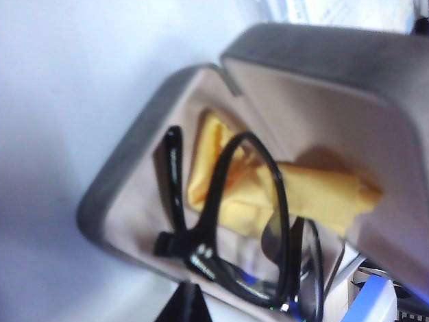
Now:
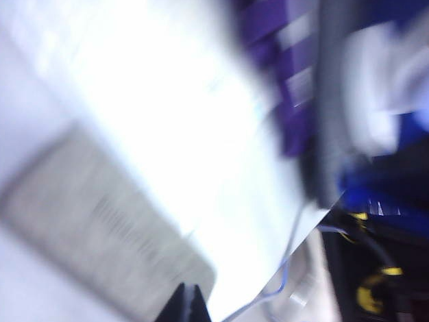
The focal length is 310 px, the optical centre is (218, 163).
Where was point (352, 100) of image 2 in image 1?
out of view
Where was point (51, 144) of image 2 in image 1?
out of view
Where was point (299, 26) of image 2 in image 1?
out of view
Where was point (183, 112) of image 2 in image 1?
out of view
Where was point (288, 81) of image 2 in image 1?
out of view
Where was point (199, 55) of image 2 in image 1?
out of view
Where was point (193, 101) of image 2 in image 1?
out of view
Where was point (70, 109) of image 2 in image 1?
out of view
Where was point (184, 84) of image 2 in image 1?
out of view
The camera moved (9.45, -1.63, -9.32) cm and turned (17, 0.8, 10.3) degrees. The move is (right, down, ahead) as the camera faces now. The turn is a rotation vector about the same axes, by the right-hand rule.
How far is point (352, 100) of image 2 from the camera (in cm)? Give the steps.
In image 1: out of view, so can't triangulate
Depth ~ 44.9 cm
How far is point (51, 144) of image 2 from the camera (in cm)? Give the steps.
In image 1: out of view, so can't triangulate
Depth ~ 20.7 cm
